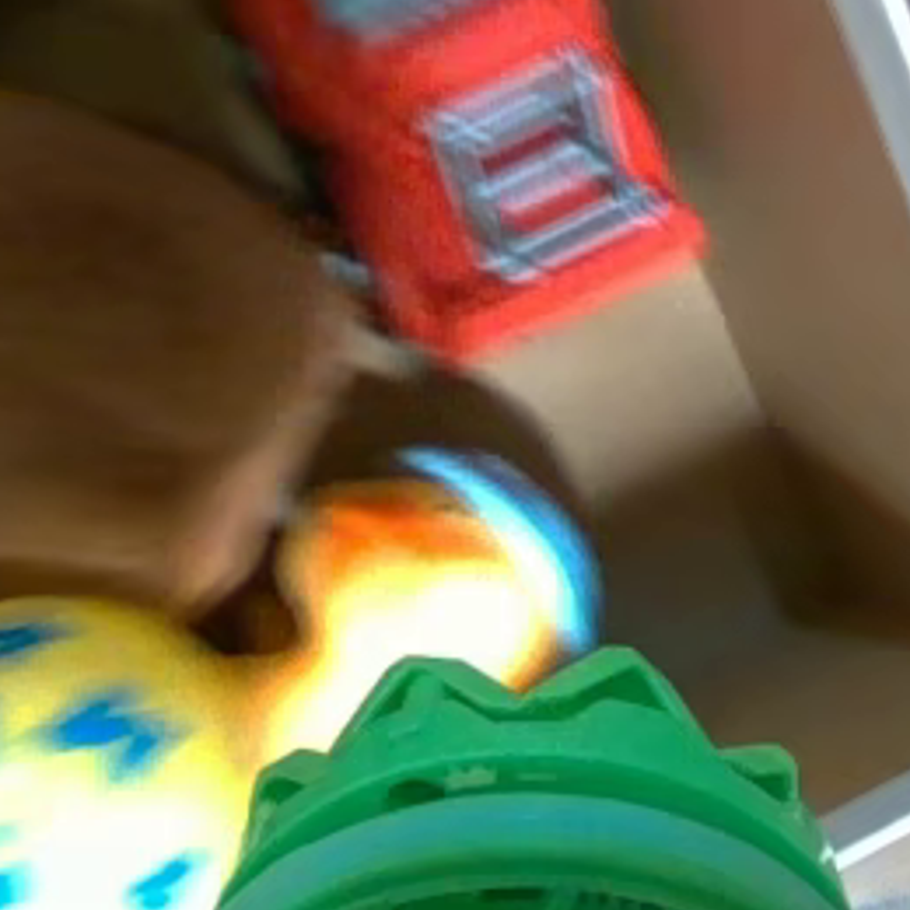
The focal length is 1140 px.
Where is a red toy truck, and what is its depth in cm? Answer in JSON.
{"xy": [449, 85], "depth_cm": 17.0}
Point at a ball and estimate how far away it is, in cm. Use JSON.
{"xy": [15, 771], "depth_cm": 14.7}
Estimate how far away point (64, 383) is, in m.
0.154
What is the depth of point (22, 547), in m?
0.159
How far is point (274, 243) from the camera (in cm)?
17.0
